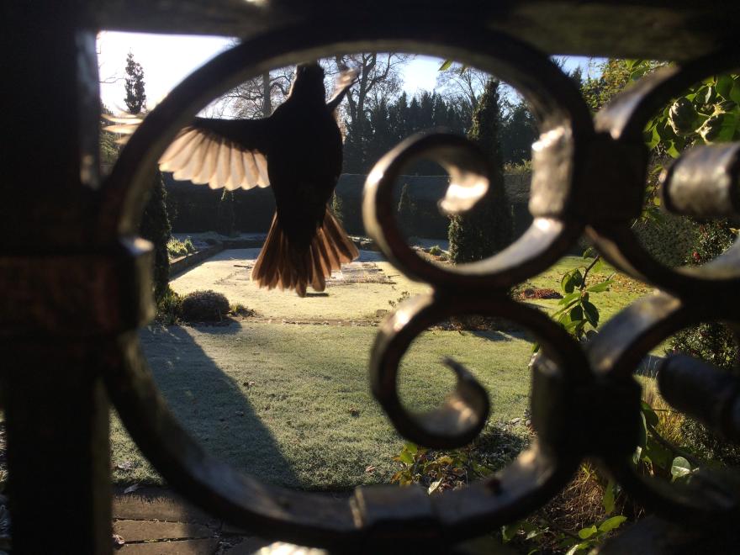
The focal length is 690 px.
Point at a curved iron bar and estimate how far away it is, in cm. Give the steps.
Location: (460, 172)
Opposite edges: (367, 176), (552, 263)
Apparent span = √((552 − 367)² + (263 − 176)²) = 204 px
Actual span ≈ 10.8 cm
Distance from the camera = focal length × actual span / apparent span = 690 × 10.8 / 204 = 36.5 cm
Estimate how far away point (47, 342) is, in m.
0.340
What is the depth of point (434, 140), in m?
0.369
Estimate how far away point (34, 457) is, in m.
0.349
